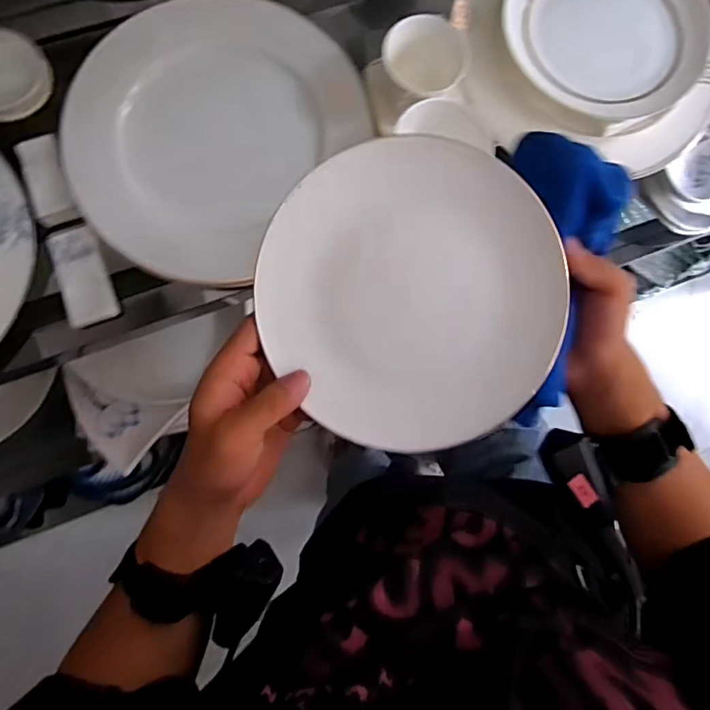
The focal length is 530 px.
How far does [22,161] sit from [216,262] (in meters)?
0.183

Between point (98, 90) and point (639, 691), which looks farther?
point (98, 90)

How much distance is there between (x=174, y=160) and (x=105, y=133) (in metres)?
0.057

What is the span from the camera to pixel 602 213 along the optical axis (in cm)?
29.5

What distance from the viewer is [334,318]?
333 mm

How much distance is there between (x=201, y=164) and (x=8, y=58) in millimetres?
177

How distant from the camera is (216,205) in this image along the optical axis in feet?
1.579

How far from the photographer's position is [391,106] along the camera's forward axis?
0.460m

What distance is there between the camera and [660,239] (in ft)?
2.641

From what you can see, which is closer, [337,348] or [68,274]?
[337,348]

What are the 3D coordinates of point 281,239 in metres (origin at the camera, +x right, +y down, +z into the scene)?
(-0.043, -0.073, 0.329)

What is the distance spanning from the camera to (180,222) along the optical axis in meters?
0.478

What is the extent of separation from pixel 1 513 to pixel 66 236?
95.8cm

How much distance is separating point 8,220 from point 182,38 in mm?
215

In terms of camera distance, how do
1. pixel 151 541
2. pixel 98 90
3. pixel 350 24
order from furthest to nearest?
1. pixel 350 24
2. pixel 98 90
3. pixel 151 541

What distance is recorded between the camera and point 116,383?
669 mm

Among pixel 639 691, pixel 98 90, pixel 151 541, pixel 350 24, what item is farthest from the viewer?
pixel 350 24

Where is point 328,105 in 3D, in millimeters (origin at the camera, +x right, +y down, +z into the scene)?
(-21, -228, 463)

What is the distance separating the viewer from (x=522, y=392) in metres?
0.305

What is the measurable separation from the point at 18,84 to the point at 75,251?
0.150 meters

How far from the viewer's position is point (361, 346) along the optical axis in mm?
332

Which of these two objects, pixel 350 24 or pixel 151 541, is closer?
pixel 151 541

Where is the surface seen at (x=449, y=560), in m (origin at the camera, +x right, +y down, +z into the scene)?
(0.074, 0.151, 0.417)
